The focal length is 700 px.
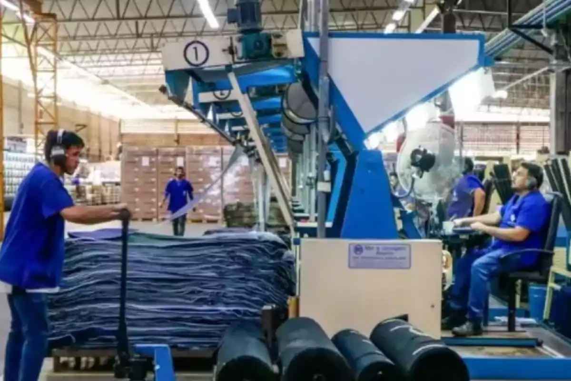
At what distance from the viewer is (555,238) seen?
5.36 m

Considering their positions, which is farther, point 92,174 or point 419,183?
point 92,174

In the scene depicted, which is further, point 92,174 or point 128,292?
point 92,174

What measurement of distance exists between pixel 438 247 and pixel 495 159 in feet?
45.3

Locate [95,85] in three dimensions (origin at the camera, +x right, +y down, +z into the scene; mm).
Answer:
(-7879, -4360, 29234)

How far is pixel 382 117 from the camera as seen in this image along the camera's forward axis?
405 centimetres

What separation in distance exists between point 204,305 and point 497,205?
21.1ft

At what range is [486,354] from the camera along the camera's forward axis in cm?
479

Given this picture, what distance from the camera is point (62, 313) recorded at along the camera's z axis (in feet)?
16.5

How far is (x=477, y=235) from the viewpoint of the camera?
19.3ft

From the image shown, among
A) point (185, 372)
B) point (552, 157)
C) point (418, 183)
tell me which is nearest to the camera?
point (185, 372)

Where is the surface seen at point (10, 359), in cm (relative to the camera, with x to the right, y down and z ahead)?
(-153, 94, 393)

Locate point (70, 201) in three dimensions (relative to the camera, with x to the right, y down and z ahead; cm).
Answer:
(-115, 6, 377)

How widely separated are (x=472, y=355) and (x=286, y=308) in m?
1.31

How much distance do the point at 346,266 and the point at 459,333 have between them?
1.65 meters

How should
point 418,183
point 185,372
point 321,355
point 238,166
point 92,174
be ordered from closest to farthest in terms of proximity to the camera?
point 321,355, point 185,372, point 418,183, point 238,166, point 92,174

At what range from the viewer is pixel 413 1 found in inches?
628

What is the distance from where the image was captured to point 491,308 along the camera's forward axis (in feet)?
22.2

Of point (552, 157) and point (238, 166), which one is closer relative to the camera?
point (552, 157)

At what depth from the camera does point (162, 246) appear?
211 inches

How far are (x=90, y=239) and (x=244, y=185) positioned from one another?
14.0 meters

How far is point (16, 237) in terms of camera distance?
3797 mm

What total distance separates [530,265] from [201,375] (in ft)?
8.36
